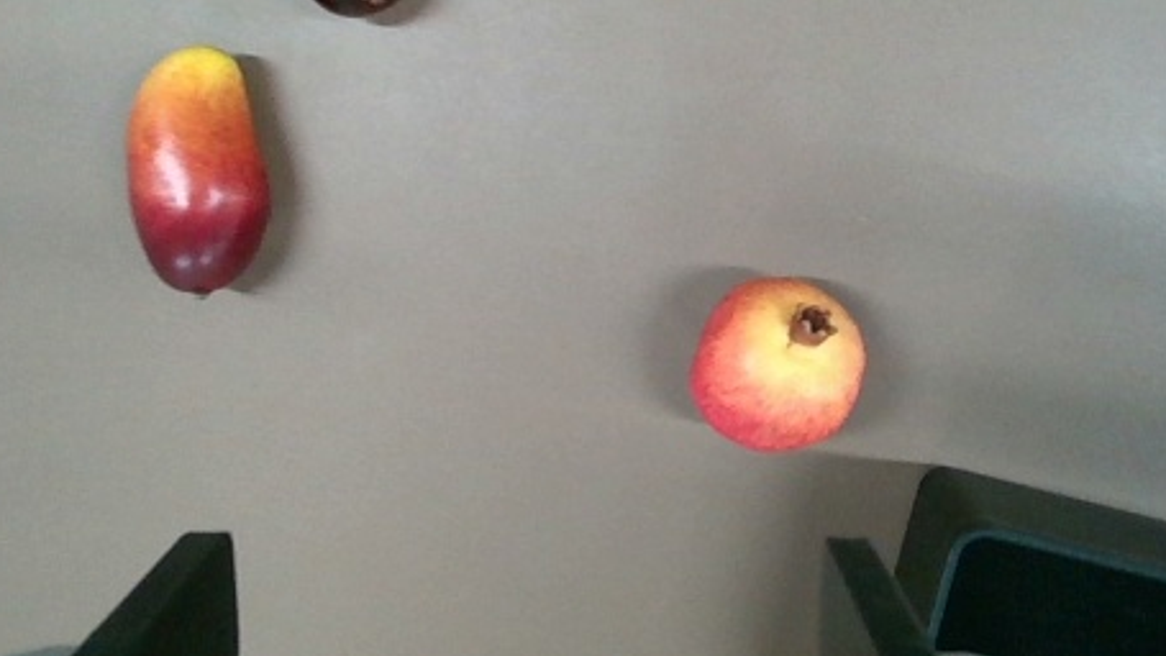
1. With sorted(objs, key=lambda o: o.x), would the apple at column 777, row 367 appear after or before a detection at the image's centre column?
after
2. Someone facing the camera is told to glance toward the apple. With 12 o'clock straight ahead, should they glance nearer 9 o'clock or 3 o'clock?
9 o'clock
